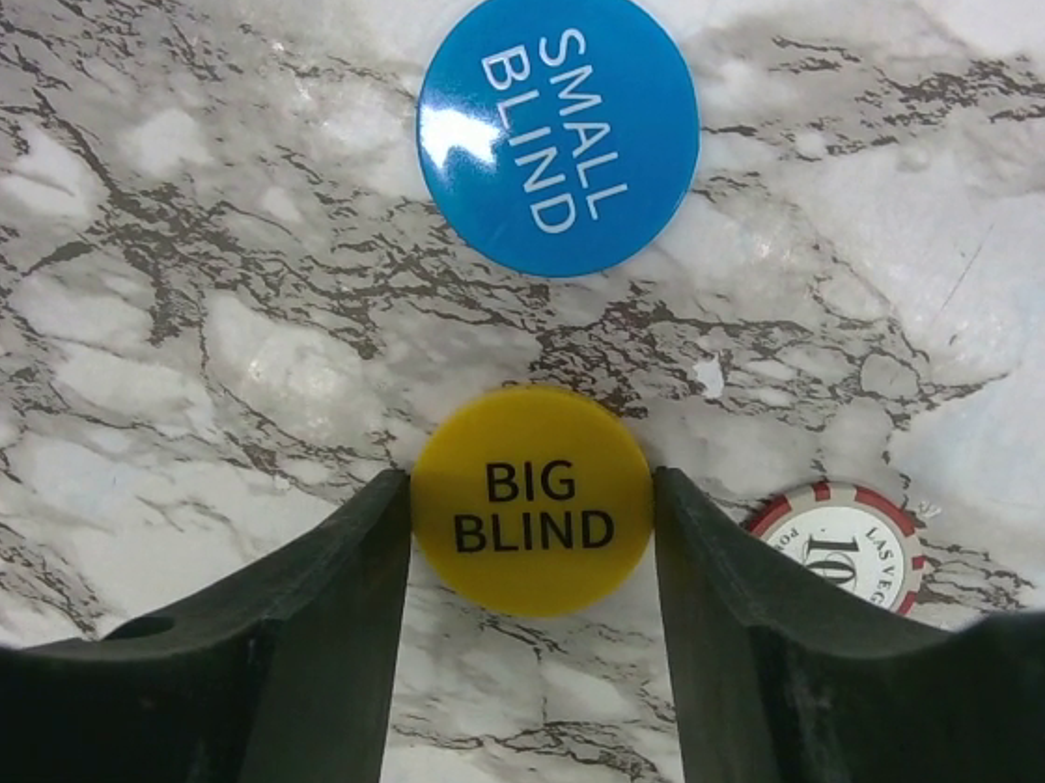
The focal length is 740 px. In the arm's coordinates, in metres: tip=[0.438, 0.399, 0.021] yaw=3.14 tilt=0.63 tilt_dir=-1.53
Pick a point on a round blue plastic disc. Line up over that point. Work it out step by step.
Round blue plastic disc: at (557, 101)
Going straight down, the gripper lands at: (534, 486)
Error right in the image ≈ 0.006 m
Error up in the image ≈ 0.073 m
Image right, in the arm's axes = (cos(yaw), sin(yaw)) = (cos(3.14), sin(3.14)) = (-1.000, 0.002)
Image up, in the arm's axes = (-sin(yaw), cos(yaw)) = (-0.002, -1.000)
Move = error right × image right + error up × image up = 0.006 × (-1.000, 0.002) + 0.073 × (-0.002, -1.000) = (-0.006, -0.073) m
Goal = tip + move = (0.438, 0.399) + (-0.006, -0.073) = (0.432, 0.326) m
Distance to move = √((-0.006)² + (-0.073)²) = 0.073 m
Lined up before moving (within 0.02 m)? 0.073 ≥ 0.02, so no
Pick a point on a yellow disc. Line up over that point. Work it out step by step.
Yellow disc: at (532, 483)
Going straight down, the gripper lands at: (534, 486)
Error right in the image ≈ 0.000 m
Error up in the image ≈ 0.003 m
Image right, in the arm's axes = (cos(yaw), sin(yaw)) = (cos(3.14), sin(3.14)) = (-1.000, 0.002)
Image up, in the arm's axes = (-sin(yaw), cos(yaw)) = (-0.002, -1.000)
Move = error right × image right + error up × image up = 0.000 × (-1.000, 0.002) + 0.003 × (-0.002, -1.000) = (0.000, -0.003) m
Goal = tip + move = (0.438, 0.399) + (0.000, -0.003) = (0.438, 0.396) m
Distance to move = √(0.000² + (-0.003)²) = 0.003 m
Lined up before moving (within 0.02 m)? 0.003 < 0.02, so yes
